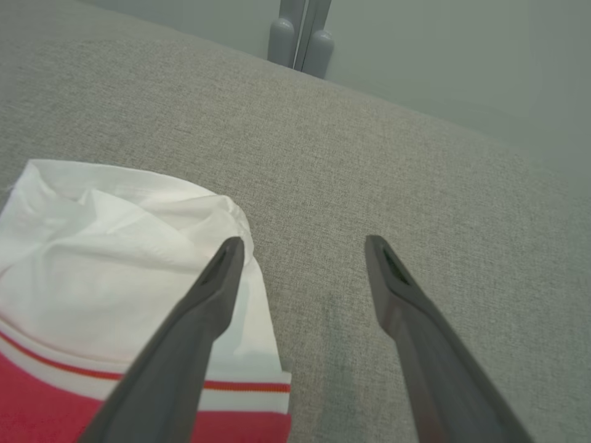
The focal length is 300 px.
Going by depth from the camera, is the surface at 117,147 the nearer one relative to the surface at 192,211? -> no
If you measured from the camera, would the bunched white sleeve near 101,258 or the pale wall near 514,61 be closer? -> The bunched white sleeve is nearer.
Depth to the surface at 42,189, please. -> Roughly 11.9 cm.
Distance, the pale wall near 514,61 to the bunched white sleeve near 101,258? -> roughly 57.4 cm
How far off is the surface at 78,127 from whoever took this picture? -> The camera is 18.3 cm from the surface at 78,127.
Could you work out the distance between the surface at 117,147 and the surface at 498,80? -> About 54.8 cm.
The surface at 498,80 is how far from the camera? -> 47.2 cm from the camera.
